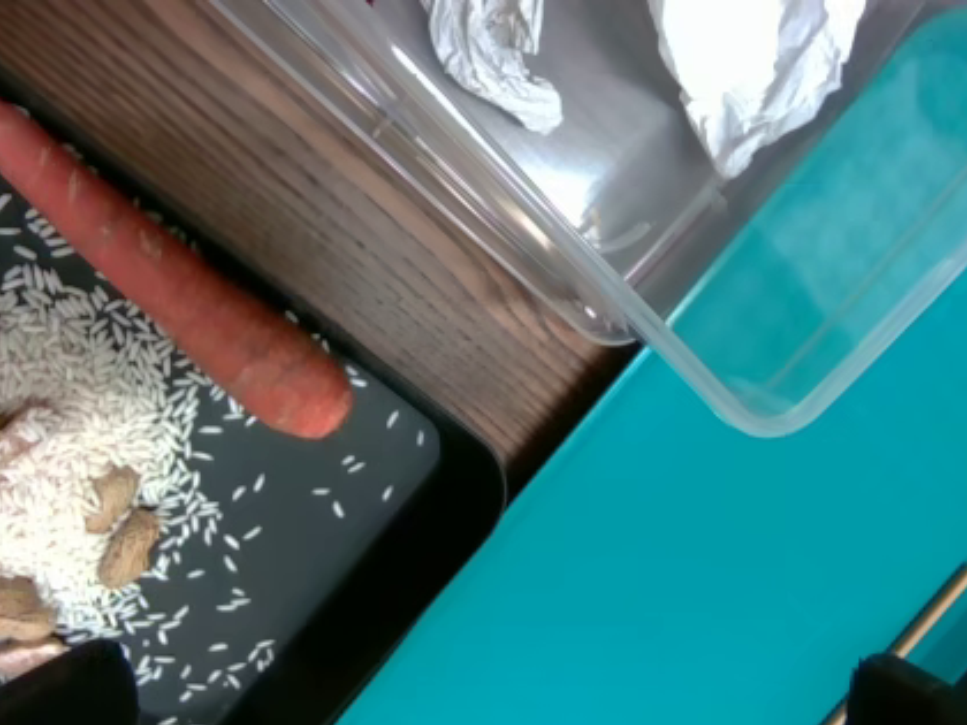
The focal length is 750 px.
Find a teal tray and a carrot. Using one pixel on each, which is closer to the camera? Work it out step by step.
Teal tray: pixel (606, 687), depth ≈ 34.1 cm
Carrot: pixel (231, 332), depth ≈ 21.1 cm
Compare the depths: 21.1 < 34.1
Closer: carrot
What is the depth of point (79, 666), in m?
0.08
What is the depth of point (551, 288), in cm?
26.4
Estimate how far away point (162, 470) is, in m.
0.24
